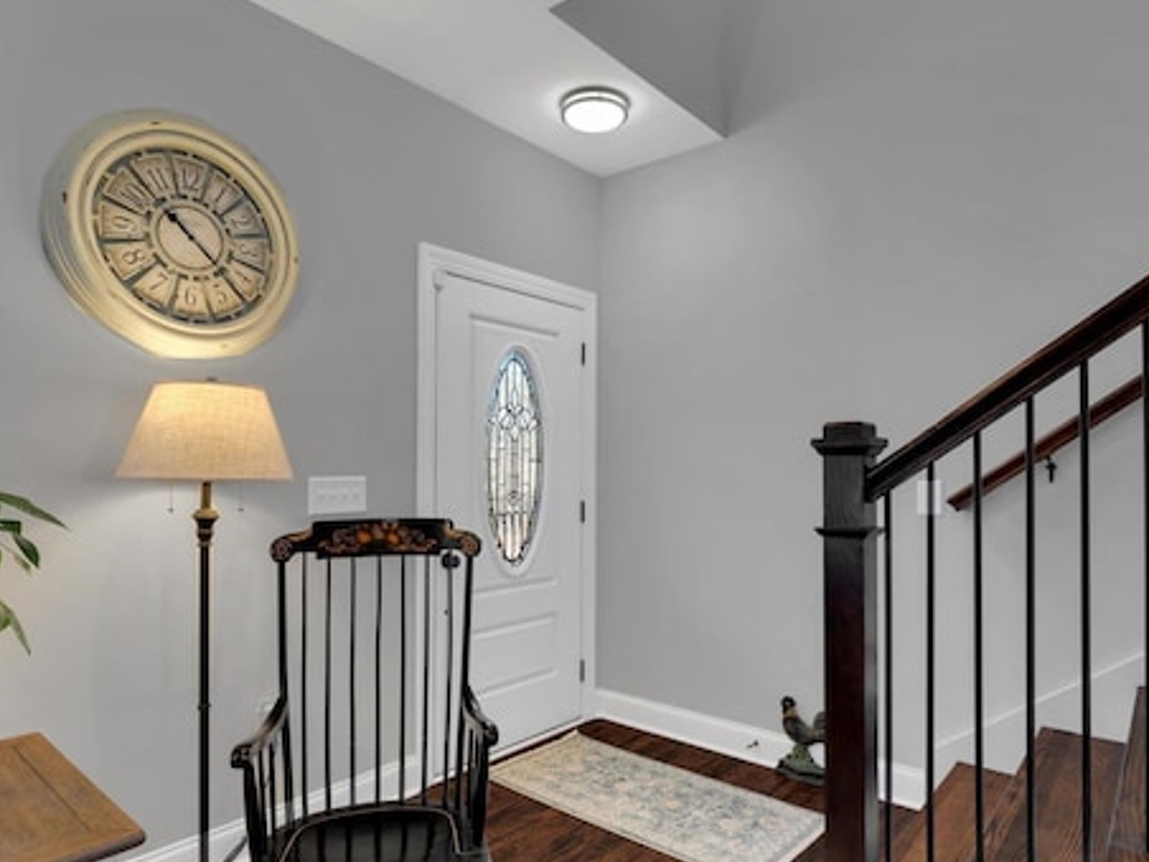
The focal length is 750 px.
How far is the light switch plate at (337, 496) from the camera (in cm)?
254.1
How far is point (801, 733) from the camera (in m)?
2.88
